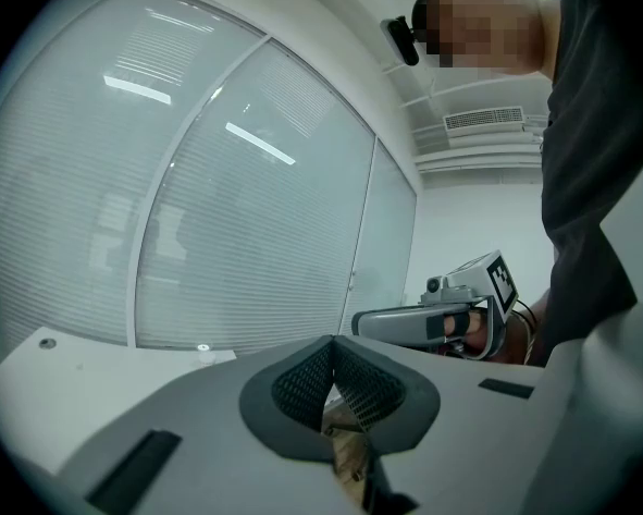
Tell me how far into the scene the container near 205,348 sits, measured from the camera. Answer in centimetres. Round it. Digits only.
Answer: 53
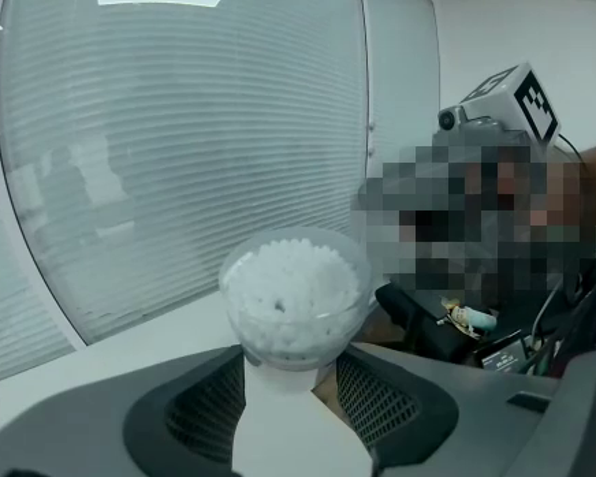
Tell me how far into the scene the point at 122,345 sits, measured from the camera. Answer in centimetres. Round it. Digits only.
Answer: 35
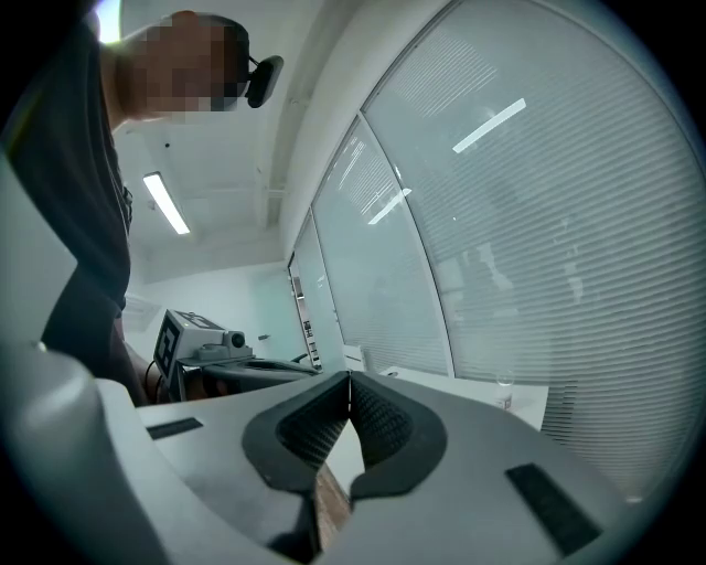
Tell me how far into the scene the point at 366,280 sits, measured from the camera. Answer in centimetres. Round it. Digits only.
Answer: 106
